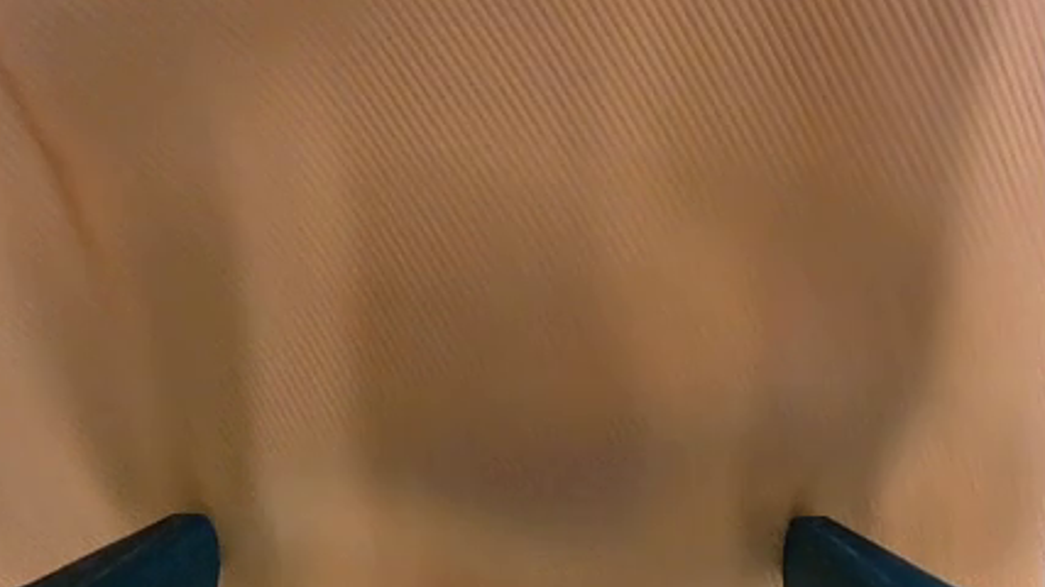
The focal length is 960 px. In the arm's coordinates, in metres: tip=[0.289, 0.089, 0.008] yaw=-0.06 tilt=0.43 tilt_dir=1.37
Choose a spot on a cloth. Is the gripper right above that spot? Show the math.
Cloth: at (505, 221)
Where the gripper would land: (497, 533)
Offset right in the image ≈ 0.002 m
Offset up in the image ≈ 0.049 m
Image right, in the arm's axes = (cos(yaw), sin(yaw)) = (cos(-0.06), sin(-0.06)) = (0.998, -0.060)
Image up, in the arm's axes = (-sin(yaw), cos(yaw)) = (0.060, 0.998)
Move = offset right * image right + offset up * image up = 0.002 * (0.998, -0.060) + 0.049 * (0.060, 0.998) = (0.005, 0.049) m
Goal = tip + move = (0.289, 0.089) + (0.005, 0.049) = (0.294, 0.138) m
Distance to move = sqrt(0.005^2 + 0.049^2) = 0.049 m
Lined up (within 0.02 m)? 0.049 >= 0.02, so no
